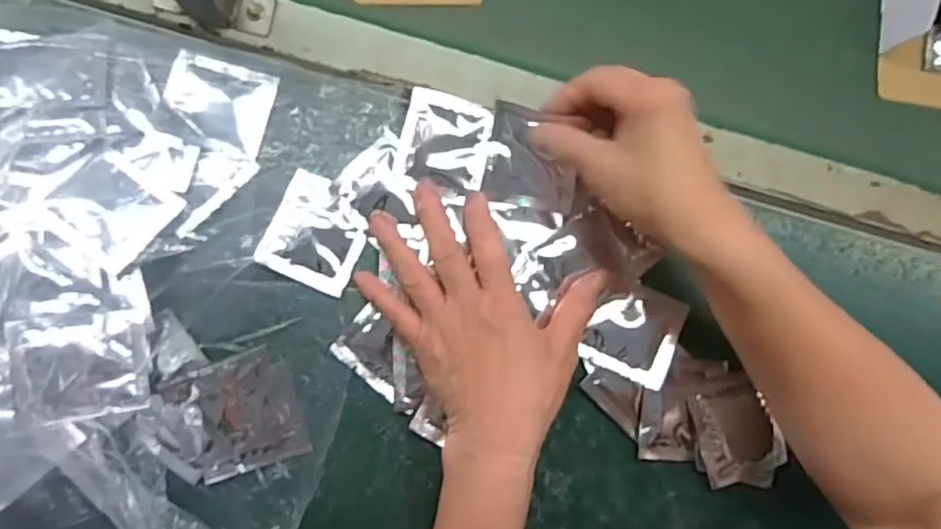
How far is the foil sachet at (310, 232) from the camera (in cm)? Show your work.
Edge pixels: (332, 181), (284, 276)
True span ≈ 7.3 cm
Span in the image = √((332 − 284)² + (276 − 181)²) = 106 px
Focal length ≈ 610 px
Depth = focal length × true span ÷ span in the image = 610 × 7.3 ÷ 106 = 42.0 cm
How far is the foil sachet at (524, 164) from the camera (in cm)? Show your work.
Edge pixels: (542, 112), (526, 208)
True span ≈ 6.6 cm
Span in the image = √((542 − 526)² + (208 − 112)²) = 97 px
Depth = focal length × true span ÷ span in the image = 610 × 6.6 ÷ 97 = 41.5 cm
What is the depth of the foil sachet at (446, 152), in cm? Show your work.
Edge pixels: (475, 103), (449, 204)
True span ≈ 7.3 cm
Span in the image = √((475 − 449)² + (204 − 103)²) = 104 px
Depth = focal length × true span ÷ span in the image = 610 × 7.3 ÷ 104 = 42.8 cm
